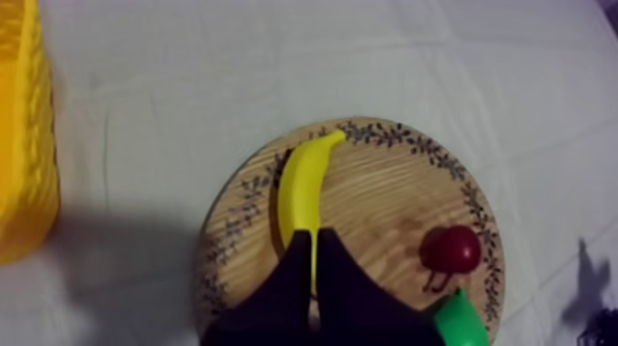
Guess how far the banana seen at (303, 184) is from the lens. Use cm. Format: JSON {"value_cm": 29.7}
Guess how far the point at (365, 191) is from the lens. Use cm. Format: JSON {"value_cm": 34.4}
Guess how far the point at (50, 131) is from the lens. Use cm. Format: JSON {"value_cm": 25.2}
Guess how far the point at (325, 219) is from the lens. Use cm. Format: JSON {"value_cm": 32.7}
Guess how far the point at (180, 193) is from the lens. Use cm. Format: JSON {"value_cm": 30.0}
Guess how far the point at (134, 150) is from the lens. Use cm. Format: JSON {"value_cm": 29.9}
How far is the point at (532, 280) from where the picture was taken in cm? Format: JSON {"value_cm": 36.9}
